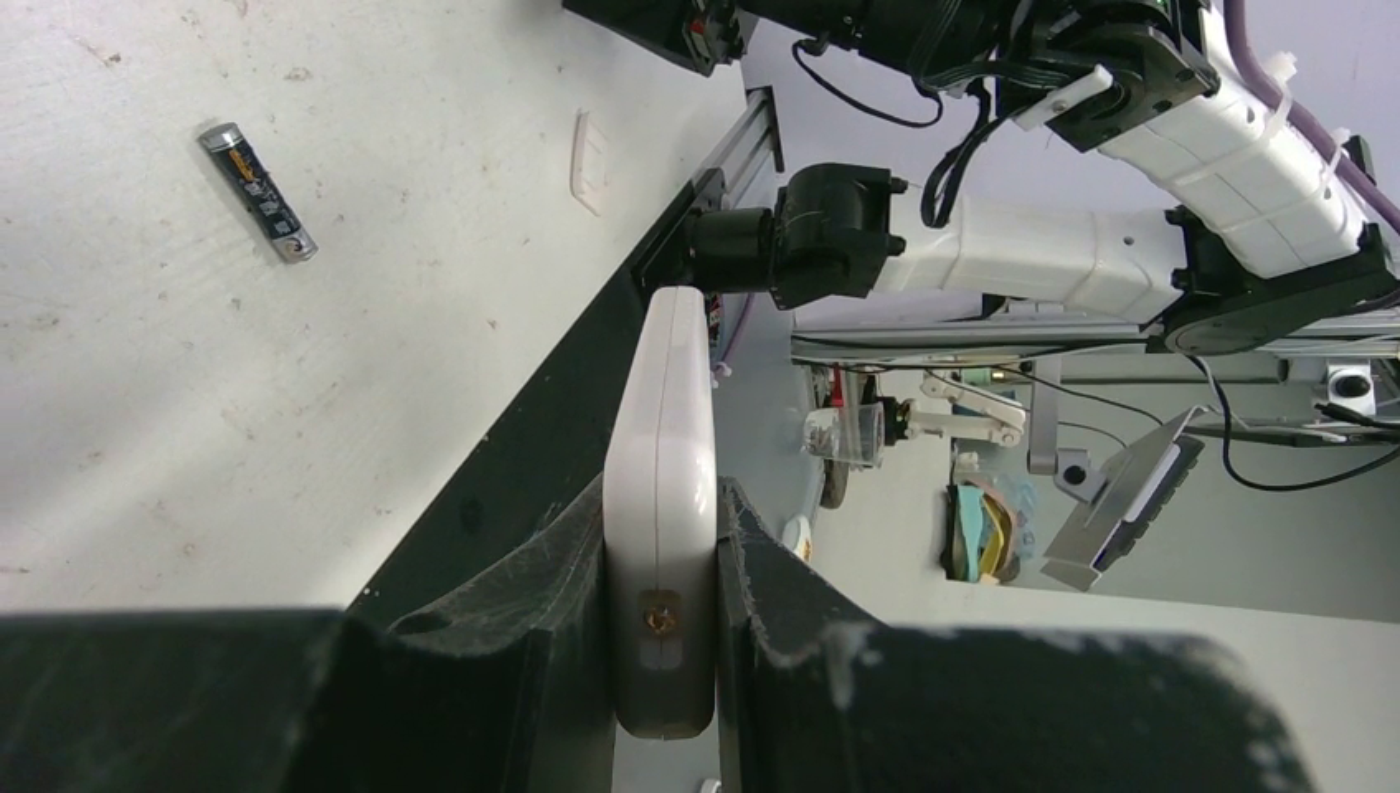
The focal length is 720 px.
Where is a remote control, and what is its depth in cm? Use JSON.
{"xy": [661, 413], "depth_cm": 11.1}
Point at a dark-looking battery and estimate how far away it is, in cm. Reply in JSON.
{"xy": [260, 169], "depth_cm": 20.8}
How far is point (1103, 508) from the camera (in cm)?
71.8
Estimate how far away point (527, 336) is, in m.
0.352
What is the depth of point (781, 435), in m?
0.848
